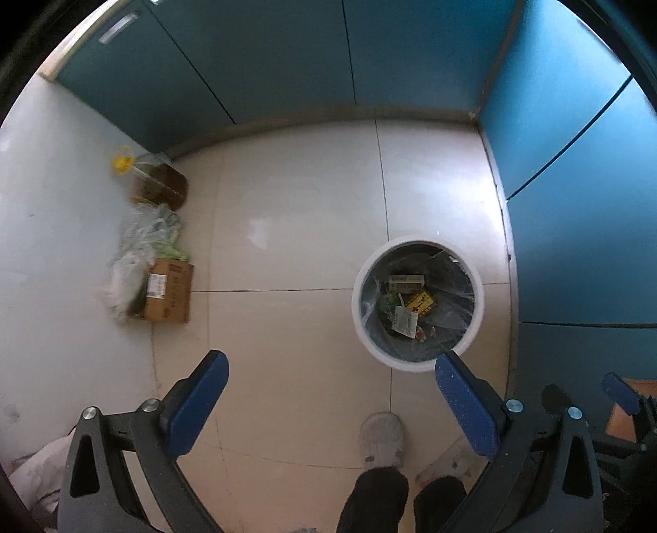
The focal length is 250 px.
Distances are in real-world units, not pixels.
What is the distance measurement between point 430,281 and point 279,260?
1.401 ft

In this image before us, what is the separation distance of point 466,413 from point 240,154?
971 millimetres

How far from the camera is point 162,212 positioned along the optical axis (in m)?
0.68

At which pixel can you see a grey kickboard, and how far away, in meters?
(328, 117), 0.717 meters

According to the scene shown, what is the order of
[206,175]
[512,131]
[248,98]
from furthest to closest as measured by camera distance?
[206,175]
[248,98]
[512,131]

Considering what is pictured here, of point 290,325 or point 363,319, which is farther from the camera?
point 290,325

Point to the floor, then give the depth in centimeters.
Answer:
(295, 197), 74.9 centimeters

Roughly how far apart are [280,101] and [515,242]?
2.601 feet

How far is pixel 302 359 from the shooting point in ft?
2.25

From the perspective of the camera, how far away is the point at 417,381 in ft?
2.08

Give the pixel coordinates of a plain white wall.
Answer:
(49, 213)

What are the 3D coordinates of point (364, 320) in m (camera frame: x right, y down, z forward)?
(0.063, 0.074, 0.444)

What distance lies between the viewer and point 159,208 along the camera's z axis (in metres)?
0.67

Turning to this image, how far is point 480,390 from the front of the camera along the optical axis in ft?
0.25

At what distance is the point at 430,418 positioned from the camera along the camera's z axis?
2.007ft

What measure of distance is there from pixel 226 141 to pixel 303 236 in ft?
1.74

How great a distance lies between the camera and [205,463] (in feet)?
2.26

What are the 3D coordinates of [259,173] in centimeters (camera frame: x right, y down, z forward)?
(-24.1, -36.2, 78.0)

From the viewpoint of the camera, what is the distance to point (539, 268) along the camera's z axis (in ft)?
1.38

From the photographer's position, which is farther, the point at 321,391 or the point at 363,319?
the point at 321,391
